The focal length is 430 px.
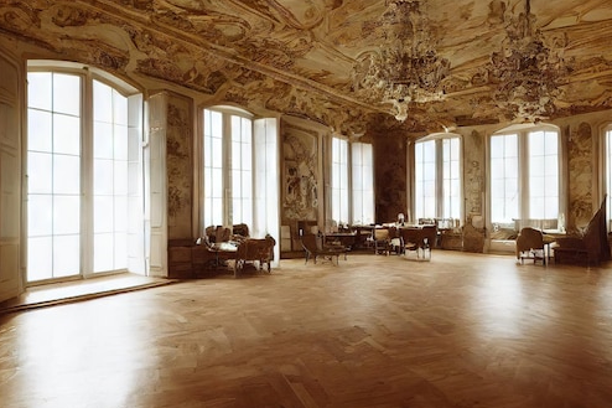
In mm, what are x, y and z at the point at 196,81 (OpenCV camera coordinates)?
(-2432, -2742, 9504)

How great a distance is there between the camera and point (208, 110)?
10.3 m

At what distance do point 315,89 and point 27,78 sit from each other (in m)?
6.65

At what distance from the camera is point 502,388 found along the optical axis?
10.9ft

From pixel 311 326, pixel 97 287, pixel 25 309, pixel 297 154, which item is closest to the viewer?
pixel 311 326

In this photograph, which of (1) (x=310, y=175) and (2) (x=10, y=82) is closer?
(2) (x=10, y=82)

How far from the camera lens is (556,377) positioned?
3.52 m

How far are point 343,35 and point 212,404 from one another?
7.35 metres

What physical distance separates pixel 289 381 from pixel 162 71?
7380 mm

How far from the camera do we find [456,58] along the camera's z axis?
31.7 feet

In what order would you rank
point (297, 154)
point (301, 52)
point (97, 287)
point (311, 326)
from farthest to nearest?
point (297, 154) → point (301, 52) → point (97, 287) → point (311, 326)

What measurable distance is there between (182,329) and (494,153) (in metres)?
11.6

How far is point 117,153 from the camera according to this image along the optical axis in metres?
9.07

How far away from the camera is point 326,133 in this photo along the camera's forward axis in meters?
13.4

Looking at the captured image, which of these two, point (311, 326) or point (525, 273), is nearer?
point (311, 326)

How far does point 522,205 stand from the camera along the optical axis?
42.6ft

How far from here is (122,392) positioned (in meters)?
3.47

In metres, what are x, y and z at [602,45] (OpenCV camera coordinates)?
(6.34, -3.39, 8.67)

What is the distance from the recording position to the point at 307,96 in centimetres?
1209

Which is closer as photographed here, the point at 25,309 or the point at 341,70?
the point at 25,309

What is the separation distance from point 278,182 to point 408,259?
13.3ft

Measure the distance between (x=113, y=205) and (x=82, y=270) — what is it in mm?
1422

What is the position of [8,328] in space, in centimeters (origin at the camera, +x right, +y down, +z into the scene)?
(-362, 150, 542)
